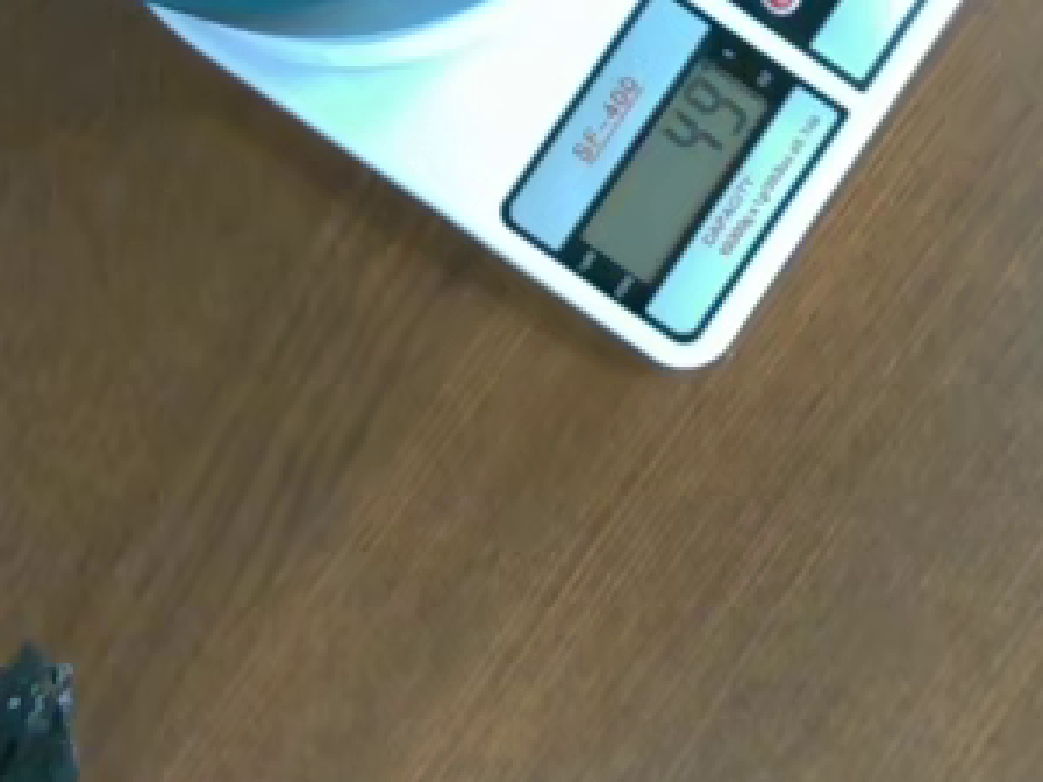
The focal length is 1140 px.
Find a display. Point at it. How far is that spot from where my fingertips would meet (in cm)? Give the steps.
Where the fingertips would meet: pixel (601, 746), depth ~ 9.5 cm
Display: pixel (716, 109), depth ~ 26.9 cm
Ahead = object depth - fingertip depth = 26.9 - 9.5 = 17.4 cm
Right of the fingertips ~ 2.5 cm
Down from the fingertips ~ -8.9 cm
Straight-line distance = sqrt(ahead**2 + right**2 + down**2) = sqrt(17.4**2 + 2.5**2 + (-8.9)**2) = 19.7 cm
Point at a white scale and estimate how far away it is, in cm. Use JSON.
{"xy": [629, 116], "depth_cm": 26.9}
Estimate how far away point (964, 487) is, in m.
0.276
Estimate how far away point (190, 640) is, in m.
0.288
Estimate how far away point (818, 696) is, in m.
0.275
